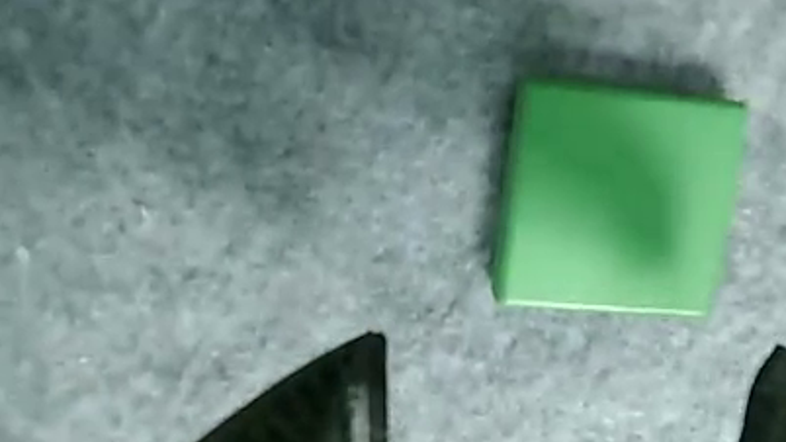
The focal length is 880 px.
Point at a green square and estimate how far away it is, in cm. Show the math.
Location: (618, 196)
Opposite edges: (499, 187), (734, 215)
Size in pixels = √((734 - 499)² + (215 - 187)²) = 237 px
True size ≈ 3.9 cm
Depth = focal length × true size / size in pixels = 880 × 3.9 / 237 = 14.5 cm
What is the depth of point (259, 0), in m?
0.139
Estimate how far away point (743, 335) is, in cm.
15.1
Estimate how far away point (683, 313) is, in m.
0.149
